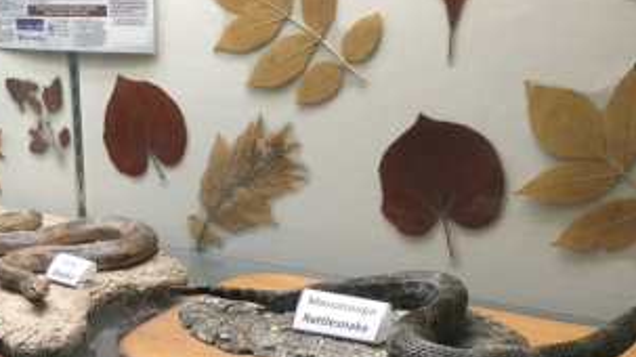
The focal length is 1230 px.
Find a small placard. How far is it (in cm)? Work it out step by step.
Location: (343, 316)
Endpoints: (297, 309), (391, 324)
Apparent span = √((391 - 297)² + (324 - 309)²) = 95 px
True span ≈ 10.1 cm
Distance = focal length · true span / apparent span = 1230 · 10.1 / 95 = 130.8 cm
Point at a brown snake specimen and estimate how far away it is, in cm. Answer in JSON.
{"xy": [55, 242], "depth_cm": 160.9}
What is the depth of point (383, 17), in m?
1.41
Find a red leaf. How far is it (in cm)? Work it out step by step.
Location: (441, 179)
Endpoints: (383, 179), (504, 177)
Apparent span = √((504 - 383)² + (179 - 177)²) = 121 px
True span ≈ 14.1 cm
Distance = focal length · true span / apparent span = 1230 · 14.1 / 121 = 143.3 cm
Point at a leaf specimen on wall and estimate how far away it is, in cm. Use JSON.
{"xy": [276, 11], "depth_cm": 147.5}
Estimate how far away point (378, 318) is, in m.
1.28
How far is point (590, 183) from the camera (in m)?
1.34
